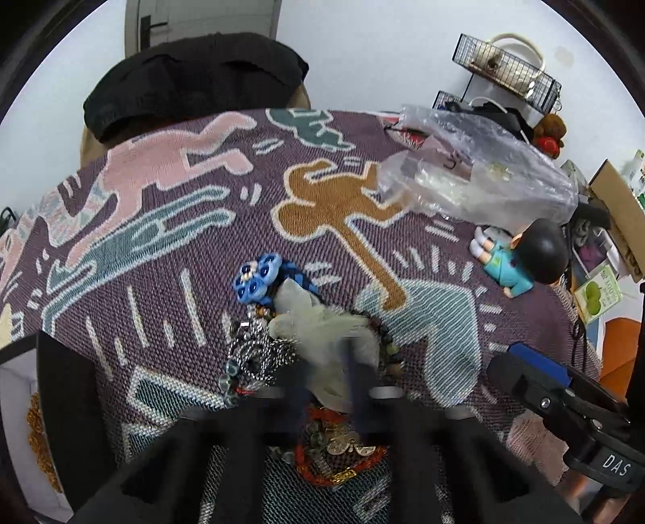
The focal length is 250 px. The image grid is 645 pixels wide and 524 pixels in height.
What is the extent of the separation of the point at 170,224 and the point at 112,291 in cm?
8.0

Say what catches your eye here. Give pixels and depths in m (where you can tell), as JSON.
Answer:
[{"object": "purple woven cloth", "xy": [169, 225], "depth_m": 0.186}, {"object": "black box", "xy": [60, 403]}, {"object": "dark beaded bracelet", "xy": [388, 351]}, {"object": "pale crumpled pouch", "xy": [322, 330], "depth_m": 0.132}]

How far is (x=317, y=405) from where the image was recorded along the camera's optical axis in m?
0.125

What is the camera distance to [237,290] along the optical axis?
6.31 inches

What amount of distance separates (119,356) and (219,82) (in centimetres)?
48.4

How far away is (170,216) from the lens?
0.632 ft

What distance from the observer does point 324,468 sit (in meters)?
0.112

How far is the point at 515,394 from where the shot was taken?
0.283 ft

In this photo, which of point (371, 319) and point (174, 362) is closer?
point (174, 362)

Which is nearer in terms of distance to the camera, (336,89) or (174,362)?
(174,362)

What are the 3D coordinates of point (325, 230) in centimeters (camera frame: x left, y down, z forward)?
(-0.1, -4.3, 21.0)

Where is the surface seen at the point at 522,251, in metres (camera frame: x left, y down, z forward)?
(-0.181, -0.027, 0.174)

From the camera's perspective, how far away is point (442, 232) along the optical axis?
0.239m

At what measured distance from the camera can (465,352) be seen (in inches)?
6.56

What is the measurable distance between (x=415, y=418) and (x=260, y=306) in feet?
0.375

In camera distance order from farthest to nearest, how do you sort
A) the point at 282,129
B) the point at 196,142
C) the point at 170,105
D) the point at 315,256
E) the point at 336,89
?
1. the point at 336,89
2. the point at 170,105
3. the point at 282,129
4. the point at 196,142
5. the point at 315,256

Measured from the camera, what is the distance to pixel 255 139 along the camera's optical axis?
27.5cm

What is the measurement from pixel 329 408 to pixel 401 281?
0.379 feet
